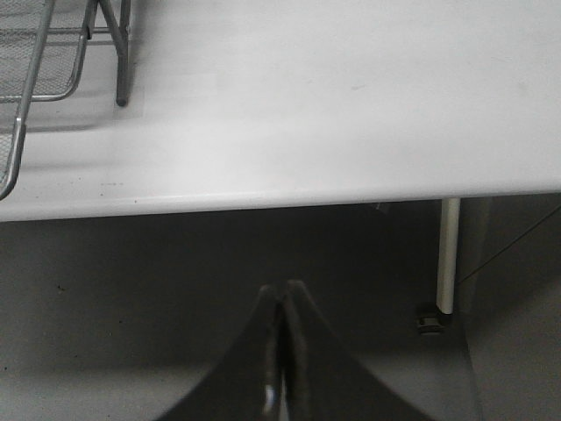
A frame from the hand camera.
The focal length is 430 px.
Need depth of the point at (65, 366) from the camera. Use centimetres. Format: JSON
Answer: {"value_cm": 103.3}
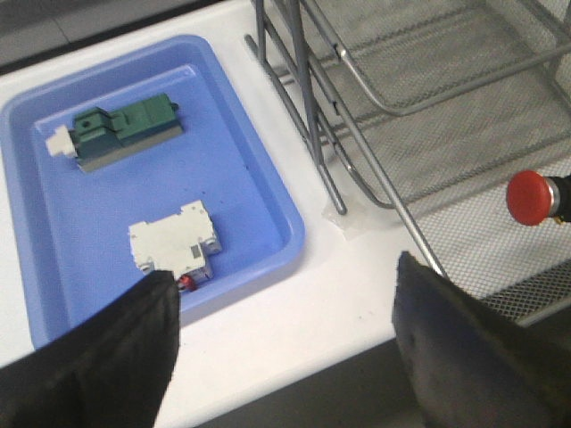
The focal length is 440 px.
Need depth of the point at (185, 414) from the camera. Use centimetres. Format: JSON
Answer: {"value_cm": 37.0}
